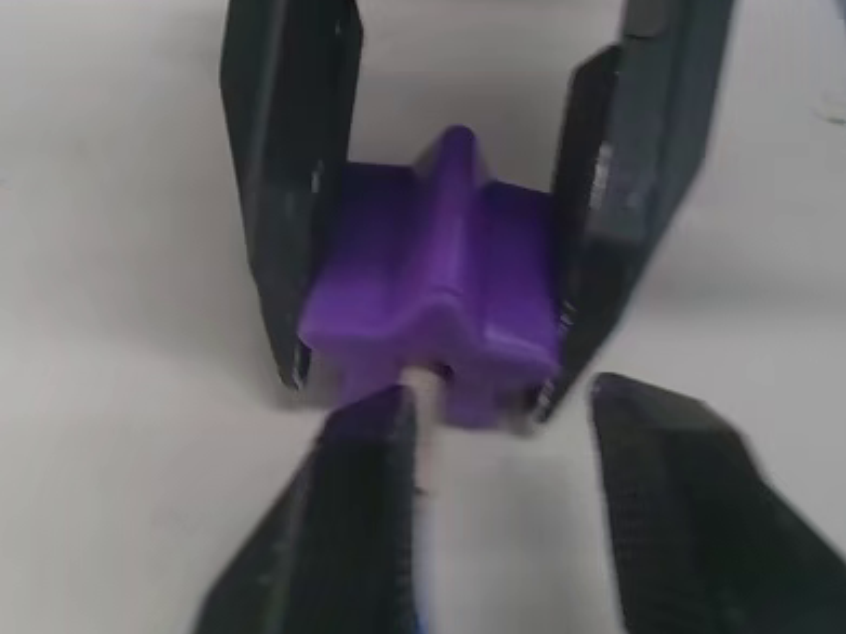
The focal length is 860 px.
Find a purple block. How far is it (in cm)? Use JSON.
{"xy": [435, 271], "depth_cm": 9.9}
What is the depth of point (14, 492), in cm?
10.7
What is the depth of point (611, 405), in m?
0.089
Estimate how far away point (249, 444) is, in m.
0.111
